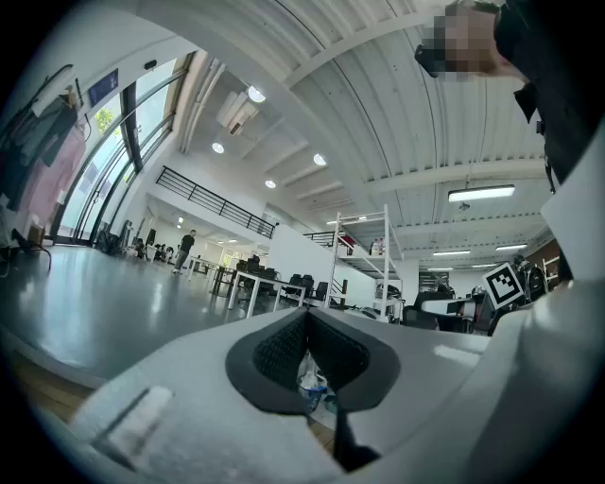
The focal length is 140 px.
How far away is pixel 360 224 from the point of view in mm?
1652

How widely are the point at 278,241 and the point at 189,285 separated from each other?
4751 millimetres

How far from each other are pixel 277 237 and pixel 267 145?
4.53 meters

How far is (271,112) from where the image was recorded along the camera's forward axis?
13.106ft

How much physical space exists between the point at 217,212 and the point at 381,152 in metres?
6.43

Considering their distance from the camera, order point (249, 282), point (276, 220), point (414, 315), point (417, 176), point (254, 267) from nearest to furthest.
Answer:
1. point (414, 315)
2. point (417, 176)
3. point (254, 267)
4. point (249, 282)
5. point (276, 220)

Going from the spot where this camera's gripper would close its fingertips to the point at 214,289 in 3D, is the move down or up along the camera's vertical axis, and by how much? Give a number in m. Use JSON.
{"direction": "down", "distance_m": 1.239}

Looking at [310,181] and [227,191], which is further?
[310,181]

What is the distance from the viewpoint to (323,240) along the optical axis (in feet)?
26.92

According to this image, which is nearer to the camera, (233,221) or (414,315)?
(414,315)

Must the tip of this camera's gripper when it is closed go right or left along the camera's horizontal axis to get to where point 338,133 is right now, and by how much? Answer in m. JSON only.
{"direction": "right", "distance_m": 0.451}

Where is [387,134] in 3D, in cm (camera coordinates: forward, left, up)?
(156.5, -113.2, 143.0)

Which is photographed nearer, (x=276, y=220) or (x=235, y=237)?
(x=235, y=237)

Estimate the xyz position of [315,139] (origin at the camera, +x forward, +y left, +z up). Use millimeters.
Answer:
(1563, -126, 1219)

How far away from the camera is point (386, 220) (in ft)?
4.52

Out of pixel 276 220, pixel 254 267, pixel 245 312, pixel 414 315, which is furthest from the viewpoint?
pixel 276 220

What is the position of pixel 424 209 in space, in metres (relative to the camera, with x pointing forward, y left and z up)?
(2.752, -2.807, 0.672)

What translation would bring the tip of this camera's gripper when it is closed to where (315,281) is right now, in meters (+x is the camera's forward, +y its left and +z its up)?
(5.599, -0.411, -1.718)

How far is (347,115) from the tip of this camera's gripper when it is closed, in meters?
2.15

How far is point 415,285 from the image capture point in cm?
483.2

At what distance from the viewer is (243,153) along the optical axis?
604.4 centimetres

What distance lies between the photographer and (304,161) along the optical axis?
19.877ft

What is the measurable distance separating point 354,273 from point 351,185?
4158mm

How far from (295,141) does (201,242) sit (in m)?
5.71

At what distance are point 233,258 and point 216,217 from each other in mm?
1990

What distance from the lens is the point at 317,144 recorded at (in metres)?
1.62

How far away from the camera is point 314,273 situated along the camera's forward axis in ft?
19.44
